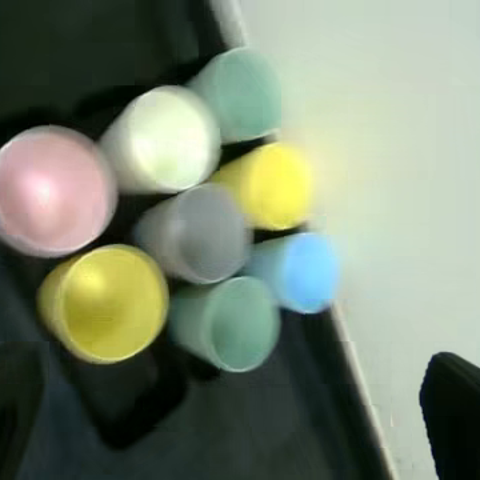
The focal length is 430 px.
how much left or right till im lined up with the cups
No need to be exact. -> Roughly 32 millimeters left.
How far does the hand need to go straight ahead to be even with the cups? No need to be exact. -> 264 millimeters.
